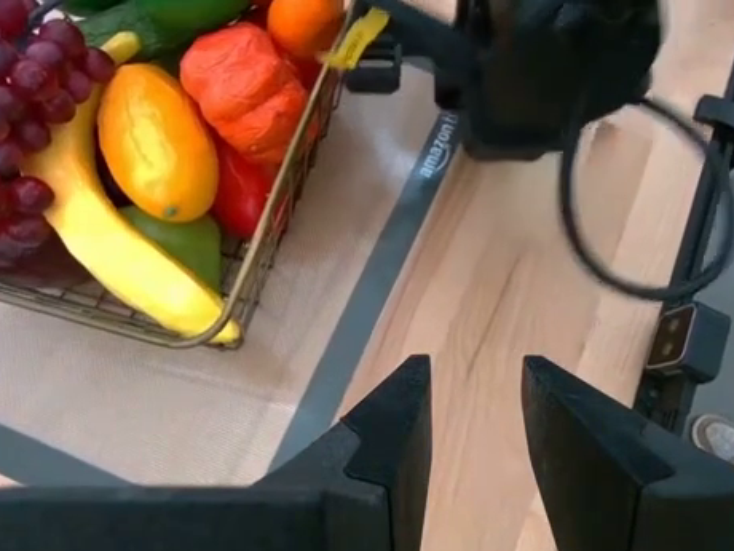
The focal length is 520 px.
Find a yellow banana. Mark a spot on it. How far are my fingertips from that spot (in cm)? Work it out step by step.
Where the fingertips would meet: pixel (474, 382), depth ≈ 11.0 cm
Yellow banana: pixel (123, 257), depth ≈ 26.1 cm
Ahead = object depth - fingertip depth = 26.1 - 11.0 = 15.1 cm
Right of the fingertips ≈ -16.4 cm
Down from the fingertips ≈ -3.7 cm
Straight-line distance = sqrt(ahead^2 + right^2 + down^2) = sqrt(15.1^2 + (-16.4)^2 + (-3.7)^2) = 22.6 cm
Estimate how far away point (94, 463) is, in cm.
32.3
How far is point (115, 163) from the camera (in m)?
0.27
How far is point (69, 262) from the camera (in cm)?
30.3
